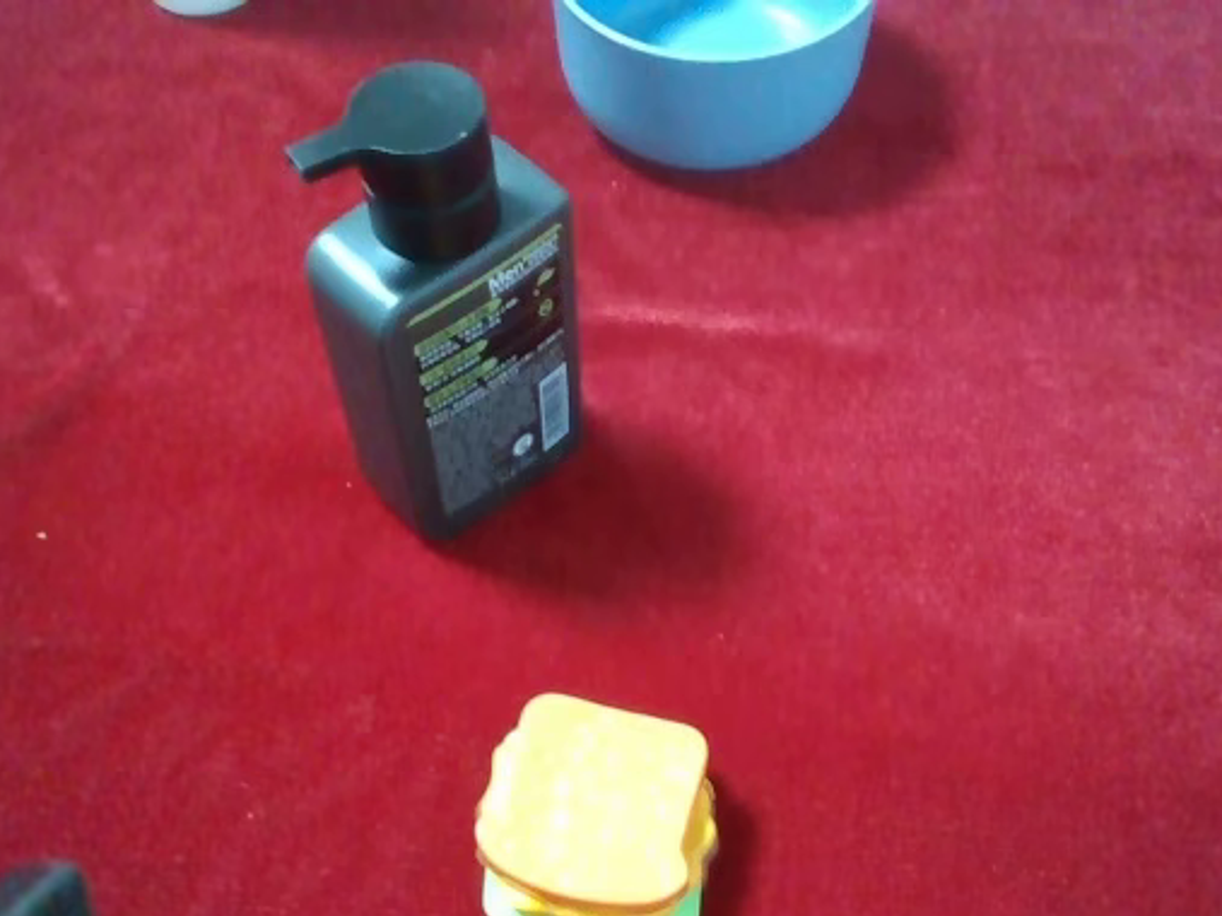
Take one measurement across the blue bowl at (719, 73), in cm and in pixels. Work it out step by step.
True size ≈ 9.5 cm
Opposite edges: (570, 85), (854, 85)
Size in pixels = 854 − 570 = 284 px
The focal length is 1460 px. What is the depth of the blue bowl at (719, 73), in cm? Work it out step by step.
Depth = focal length × true size / size in pixels = 1460 × 9.5 / 284 = 48.8 cm
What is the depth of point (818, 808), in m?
0.371
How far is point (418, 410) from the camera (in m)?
0.367
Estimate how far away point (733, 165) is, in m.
0.496
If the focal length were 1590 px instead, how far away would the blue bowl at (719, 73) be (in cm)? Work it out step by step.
Depth = focal length × true size / size in pixels = 1590 × 9.5 / 284 = 53.2 cm
